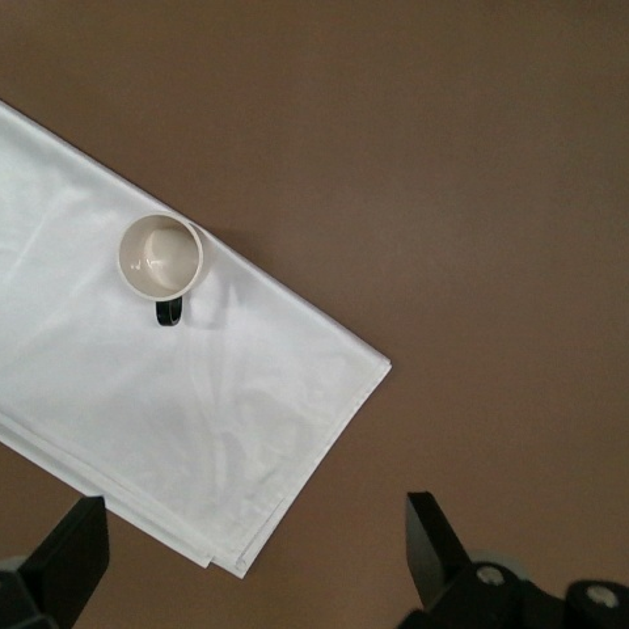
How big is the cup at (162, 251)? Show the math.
Real size ≈ 10.5 cm
Opposite edges: (142, 297), (177, 219)
Apparent size = √((177 - 142)² + (297 - 219)²) = 85 px
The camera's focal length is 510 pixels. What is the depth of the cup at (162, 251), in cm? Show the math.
Depth = focal length · real size / apparent size = 510 · 10.5 / 85 = 63.0 cm
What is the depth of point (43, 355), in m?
0.627
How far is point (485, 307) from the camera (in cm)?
62.8
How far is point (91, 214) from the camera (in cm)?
61.6
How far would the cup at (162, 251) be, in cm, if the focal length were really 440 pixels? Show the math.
Depth = focal length · real size / apparent size = 440 · 10.5 / 85 = 54.4 cm
